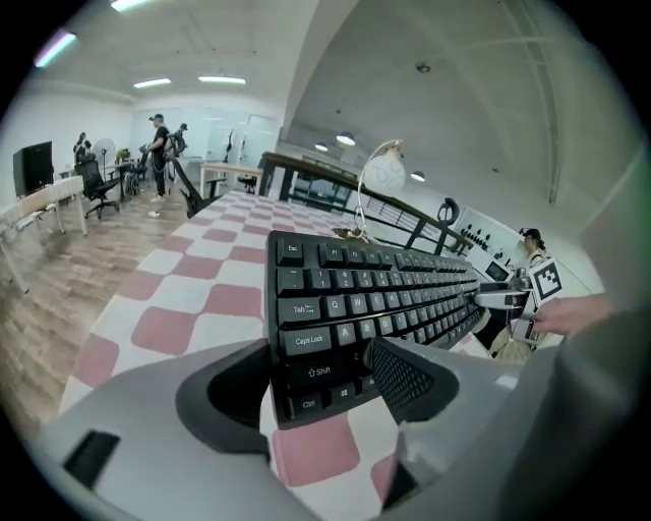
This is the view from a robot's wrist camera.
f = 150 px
| the surface at <370, 129> distance to camera (metres) | 3.97 |
| distance from camera to the surface at <305, 300> (metres) | 0.11 |
| the surface at <275, 123> range from camera (metres) | 3.68 |
| farther one between the surface at <256, 235> and the surface at <293, 291> | surface at <256, 235> |
| dist the surface at <293, 291> to the surface at <359, 330> (metres) | 0.06 |
| the surface at <359, 330> observed depth (metres) | 0.11 |
| measured depth of the surface at <248, 130> (metres) | 3.52 |
| straight-line distance the surface at <248, 130> to the surface at <305, 300> (metres) | 5.67 |
